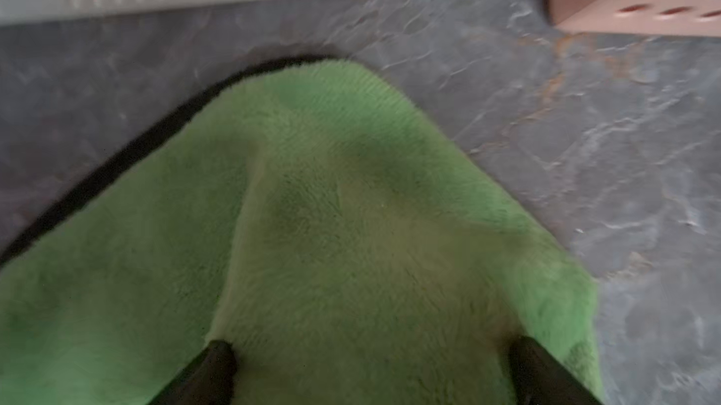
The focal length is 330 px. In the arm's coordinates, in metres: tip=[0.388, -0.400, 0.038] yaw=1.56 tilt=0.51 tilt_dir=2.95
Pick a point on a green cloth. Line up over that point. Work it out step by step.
Green cloth: at (310, 233)
Going straight down, the gripper lands at: (371, 354)
Gap right in the picture ≈ -0.017 m
Gap up in the picture ≈ 0.033 m
Picture right, in the arm's axes = (cos(yaw), sin(yaw)) = (cos(1.56), sin(1.56)) = (0.011, 1.000)
Picture up, in the arm's axes = (-sin(yaw), cos(yaw)) = (-1.000, 0.011)
Move = gap right × picture right + gap up × picture up = -0.017 × (0.011, 1.000) + 0.033 × (-1.000, 0.011) = (-0.033, -0.017) m
Goal = tip + move = (0.388, -0.400) + (-0.033, -0.017) = (0.355, -0.417) m
Length of the move = √((-0.033)² + (-0.017)²) = 0.037 m
Lined up to begin with (within 0.02 m)? 0.037 ≥ 0.02, so no
